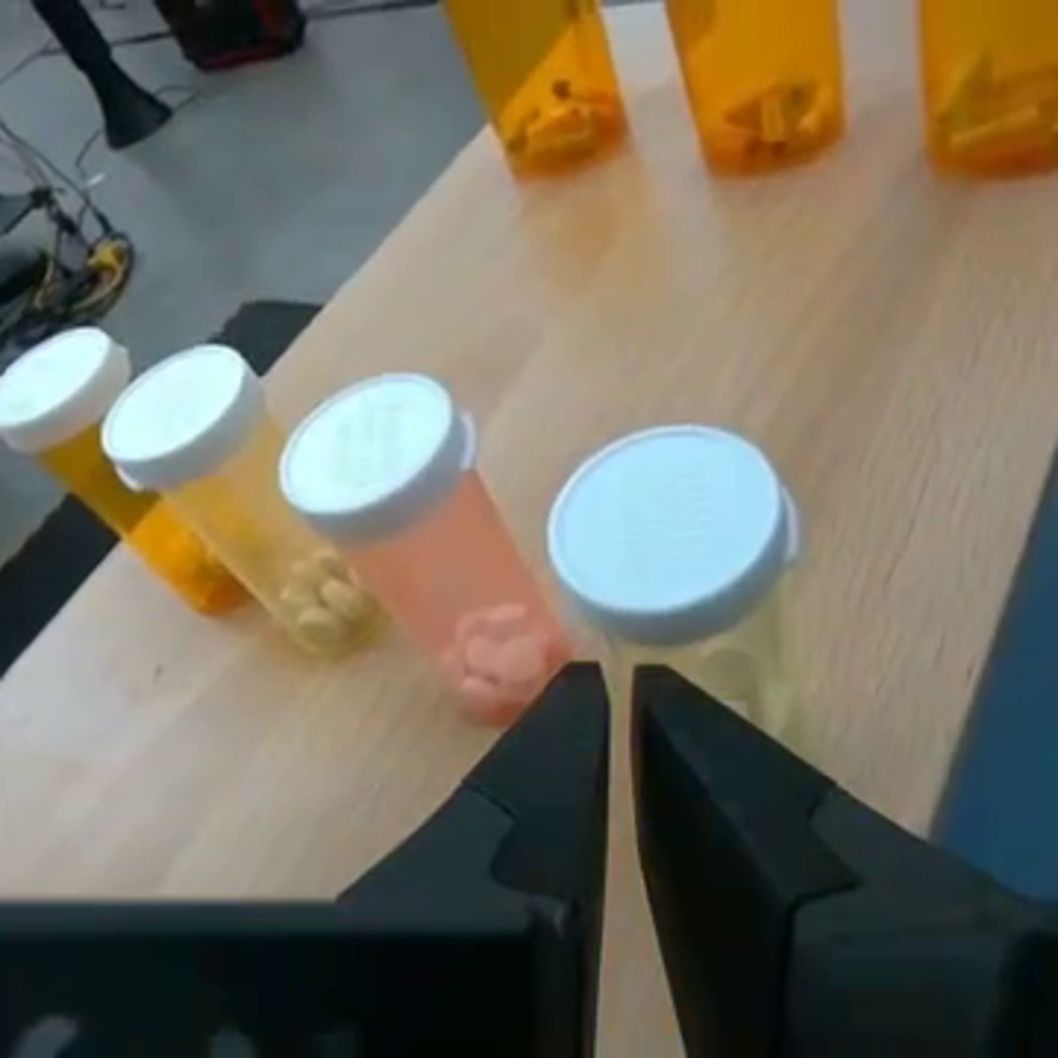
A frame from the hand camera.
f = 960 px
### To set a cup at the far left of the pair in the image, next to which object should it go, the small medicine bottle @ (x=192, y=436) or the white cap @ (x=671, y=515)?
the small medicine bottle

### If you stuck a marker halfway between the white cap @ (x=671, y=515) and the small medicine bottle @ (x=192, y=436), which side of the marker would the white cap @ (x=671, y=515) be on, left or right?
right

